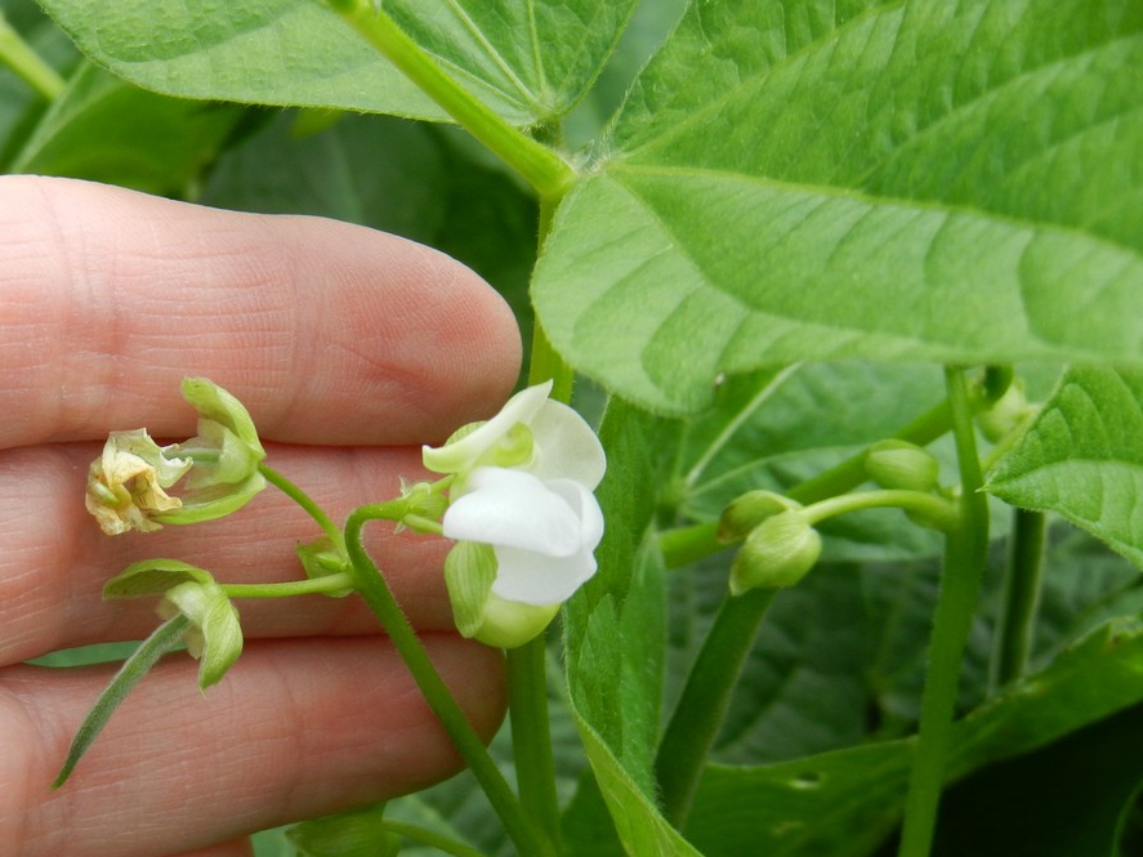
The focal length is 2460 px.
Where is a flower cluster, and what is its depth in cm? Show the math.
Pixel: (519, 517)
Edge pixels: (499, 647), (541, 384)
Span in the image = sqrt((541 - 499)**2 + (647 - 384)**2) = 266 px
Physical span ~ 2.1 cm
Distance = focal length * physical span / span in the image = 2460 * 2.1 / 266 = 19.4 cm
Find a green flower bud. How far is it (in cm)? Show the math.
Pixel: (218, 455)
Edge pixels: (215, 518), (222, 387)
Span in the image = sqrt((222 - 215)**2 + (518 - 387)**2) = 131 px
Physical span ~ 1.1 cm
Distance = focal length * physical span / span in the image = 2460 * 1.1 / 131 = 20.7 cm
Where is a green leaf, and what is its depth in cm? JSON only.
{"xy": [630, 760], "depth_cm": 20.2}
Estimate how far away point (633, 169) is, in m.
0.196
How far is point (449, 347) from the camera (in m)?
0.228
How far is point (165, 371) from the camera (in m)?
0.229
